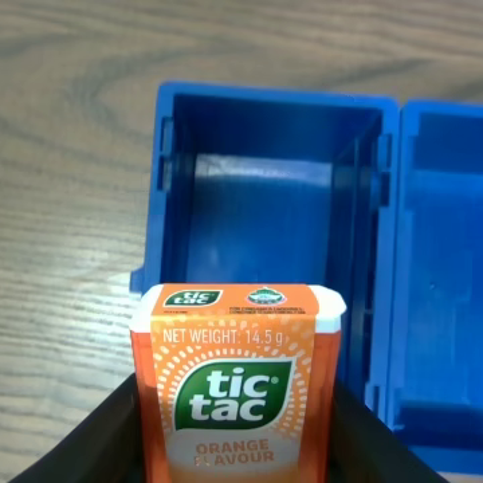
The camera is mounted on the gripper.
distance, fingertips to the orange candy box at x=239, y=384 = 26 mm.
